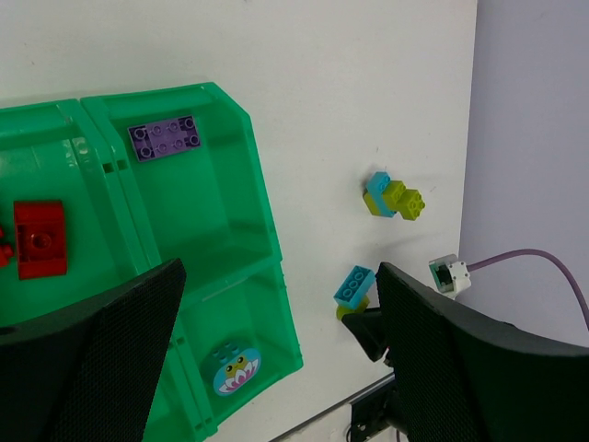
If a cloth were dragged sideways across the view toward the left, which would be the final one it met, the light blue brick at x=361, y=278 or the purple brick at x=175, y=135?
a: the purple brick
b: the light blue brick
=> a
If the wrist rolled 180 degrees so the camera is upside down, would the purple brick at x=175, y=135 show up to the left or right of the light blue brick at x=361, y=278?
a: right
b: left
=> a
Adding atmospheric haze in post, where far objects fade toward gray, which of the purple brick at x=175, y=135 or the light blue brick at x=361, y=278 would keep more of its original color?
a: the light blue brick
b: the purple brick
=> b
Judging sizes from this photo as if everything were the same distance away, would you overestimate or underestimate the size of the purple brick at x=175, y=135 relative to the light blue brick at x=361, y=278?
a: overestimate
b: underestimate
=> a
